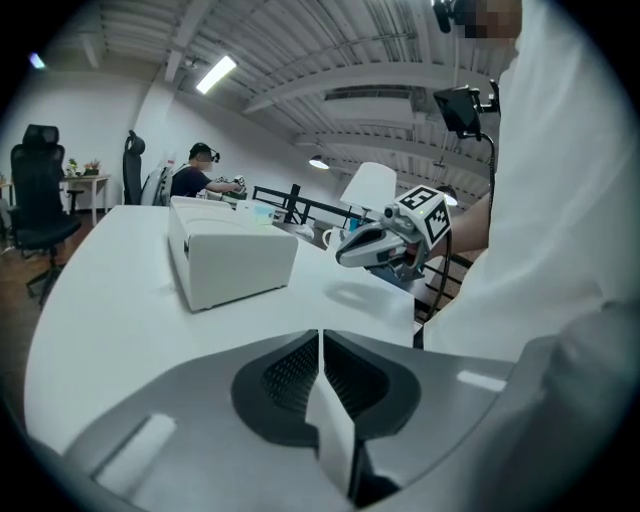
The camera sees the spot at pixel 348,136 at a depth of three hundred seventeen centimetres.
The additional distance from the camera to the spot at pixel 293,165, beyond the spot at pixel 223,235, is four hundred five centimetres.
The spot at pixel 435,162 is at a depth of two hundred thirty-six centimetres.
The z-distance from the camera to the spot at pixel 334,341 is nine centimetres.
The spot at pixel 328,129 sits three hundred twenty-two centimetres from the camera.
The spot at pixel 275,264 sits twenty centimetres from the camera.
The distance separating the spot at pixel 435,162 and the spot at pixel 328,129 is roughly two hundred sixty-six centimetres.
